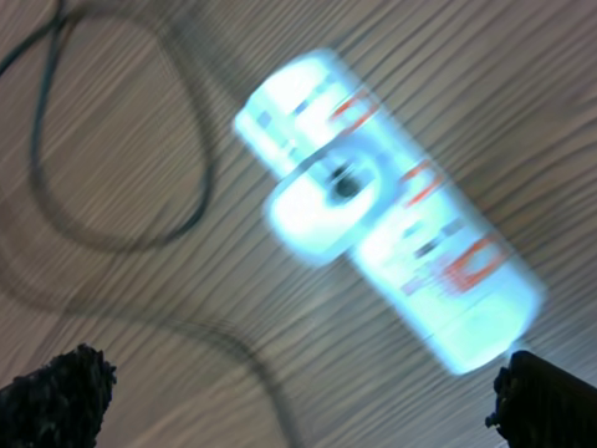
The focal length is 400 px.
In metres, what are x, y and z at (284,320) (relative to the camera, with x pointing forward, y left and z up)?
(0.278, 0.010, -0.066)

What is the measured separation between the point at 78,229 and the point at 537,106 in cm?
32.6

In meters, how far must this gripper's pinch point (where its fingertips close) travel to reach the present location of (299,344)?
0.188

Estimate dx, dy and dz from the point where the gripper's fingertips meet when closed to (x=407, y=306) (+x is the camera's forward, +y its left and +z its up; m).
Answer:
(0.137, -0.060, -0.013)

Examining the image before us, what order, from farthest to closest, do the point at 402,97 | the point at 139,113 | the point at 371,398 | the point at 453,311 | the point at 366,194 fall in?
the point at 139,113
the point at 371,398
the point at 402,97
the point at 453,311
the point at 366,194

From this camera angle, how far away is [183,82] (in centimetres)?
27.9

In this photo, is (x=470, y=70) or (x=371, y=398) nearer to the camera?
(x=470, y=70)

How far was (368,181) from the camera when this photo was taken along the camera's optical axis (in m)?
0.196

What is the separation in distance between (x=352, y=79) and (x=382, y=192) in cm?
8.8

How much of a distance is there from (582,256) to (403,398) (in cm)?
13.9

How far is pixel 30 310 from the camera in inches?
13.20

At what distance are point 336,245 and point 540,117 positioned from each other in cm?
13.9

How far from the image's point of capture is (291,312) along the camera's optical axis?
0.905 ft

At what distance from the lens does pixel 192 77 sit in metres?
0.277

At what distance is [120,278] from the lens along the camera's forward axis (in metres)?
0.309

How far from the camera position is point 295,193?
8.33 inches

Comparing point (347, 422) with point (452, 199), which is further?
point (347, 422)

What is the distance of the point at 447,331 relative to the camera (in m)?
0.224

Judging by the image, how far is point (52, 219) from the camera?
32.0 centimetres

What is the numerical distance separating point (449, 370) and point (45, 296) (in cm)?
31.1

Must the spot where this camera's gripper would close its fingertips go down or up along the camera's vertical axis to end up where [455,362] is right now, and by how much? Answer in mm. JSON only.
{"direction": "down", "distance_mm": 45}

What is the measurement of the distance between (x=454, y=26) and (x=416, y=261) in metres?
0.138

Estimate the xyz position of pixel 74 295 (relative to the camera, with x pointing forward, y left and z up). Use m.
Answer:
(0.322, 0.177, -0.056)

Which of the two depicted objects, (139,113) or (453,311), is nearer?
(453,311)

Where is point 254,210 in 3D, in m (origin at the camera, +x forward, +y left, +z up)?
(0.275, 0.030, 0.009)

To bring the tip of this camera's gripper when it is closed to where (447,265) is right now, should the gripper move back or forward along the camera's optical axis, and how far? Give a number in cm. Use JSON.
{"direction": "forward", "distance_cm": 12.6}

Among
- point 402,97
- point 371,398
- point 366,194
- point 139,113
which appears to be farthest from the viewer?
point 139,113
